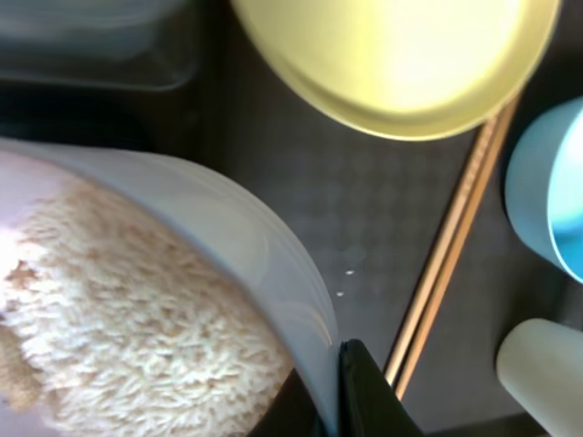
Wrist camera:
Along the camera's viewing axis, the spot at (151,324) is 111 mm out.
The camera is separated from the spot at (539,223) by 206 mm.
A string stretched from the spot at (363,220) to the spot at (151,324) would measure 140 mm.
